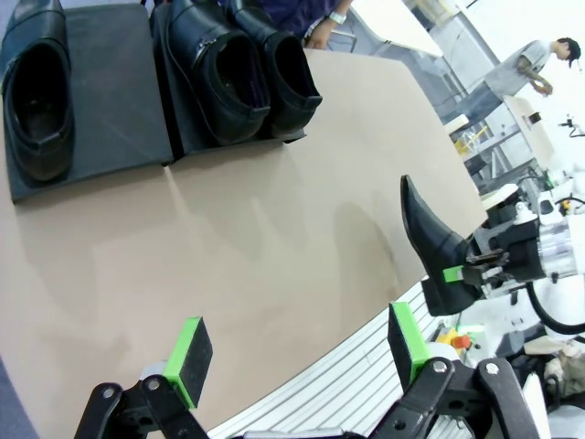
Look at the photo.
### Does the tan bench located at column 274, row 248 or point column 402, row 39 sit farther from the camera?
point column 402, row 39

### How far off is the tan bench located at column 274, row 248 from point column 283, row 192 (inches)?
~4.0 inches

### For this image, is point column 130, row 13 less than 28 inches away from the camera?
yes

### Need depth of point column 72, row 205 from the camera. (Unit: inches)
~14.3 inches

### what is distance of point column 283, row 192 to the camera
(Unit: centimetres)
~55.1 centimetres

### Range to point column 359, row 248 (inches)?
~23.6 inches

